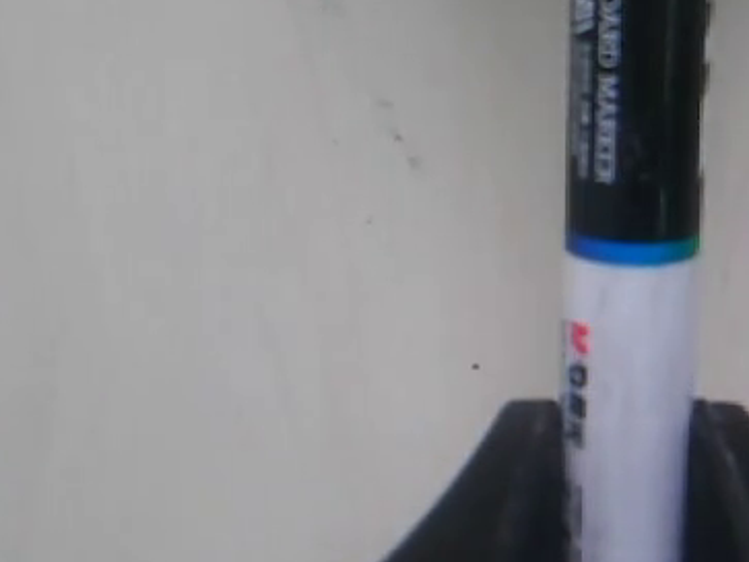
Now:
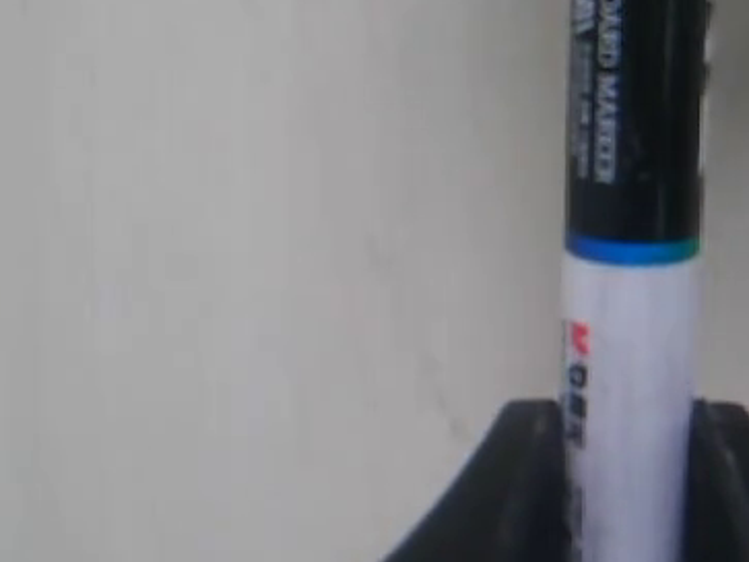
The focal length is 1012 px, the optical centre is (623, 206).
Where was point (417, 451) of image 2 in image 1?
[380, 189]
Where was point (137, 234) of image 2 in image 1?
out of view
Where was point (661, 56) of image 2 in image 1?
moved
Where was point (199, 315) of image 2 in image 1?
[158, 60]
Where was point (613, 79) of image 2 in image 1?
moved
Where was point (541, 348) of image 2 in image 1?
[493, 82]
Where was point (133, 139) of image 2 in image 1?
out of view
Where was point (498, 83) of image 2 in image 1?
out of view
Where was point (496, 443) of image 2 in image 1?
on the gripper
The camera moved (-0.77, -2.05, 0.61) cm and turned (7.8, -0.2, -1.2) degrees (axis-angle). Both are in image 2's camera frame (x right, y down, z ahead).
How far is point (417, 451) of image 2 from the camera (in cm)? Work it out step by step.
Same point in image 1: (380, 189)
Lens distortion: small
Corrected for the turn = (380, 189) rotated by (-7.8, 0.2, 1.2) degrees = (381, 322)
Disparity in y = 322 - 451 = -129 px
Pixels from centre = 322 - 206 = 116 px
Depth = (focal length * move down - pixels from centre * move ahead) / disparity = (1012 * (-2.05) - 116 * 0.61) / (-129) = (-2074.6 - 70.76) / (-129) = -2145.36 / (-129) = 16.6 cm
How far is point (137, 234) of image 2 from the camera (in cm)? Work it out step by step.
Same point in image 1: out of view, so can't triangulate
Depth by eye ≈ 16.8 cm
